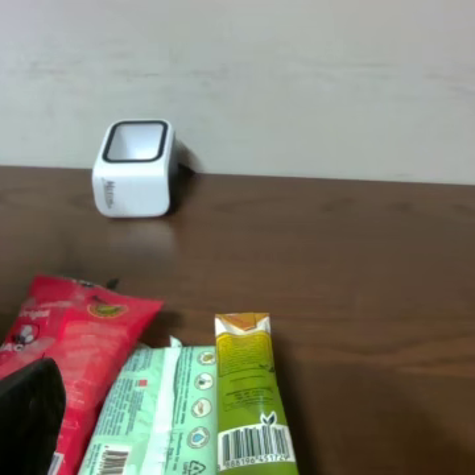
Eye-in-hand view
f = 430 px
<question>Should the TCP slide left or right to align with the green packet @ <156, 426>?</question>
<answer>left</answer>
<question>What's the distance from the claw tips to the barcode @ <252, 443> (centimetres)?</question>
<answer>12.2 centimeters</answer>
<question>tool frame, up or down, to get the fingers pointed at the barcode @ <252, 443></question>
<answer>down</answer>
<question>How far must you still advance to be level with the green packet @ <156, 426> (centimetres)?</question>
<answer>10.8 centimeters</answer>
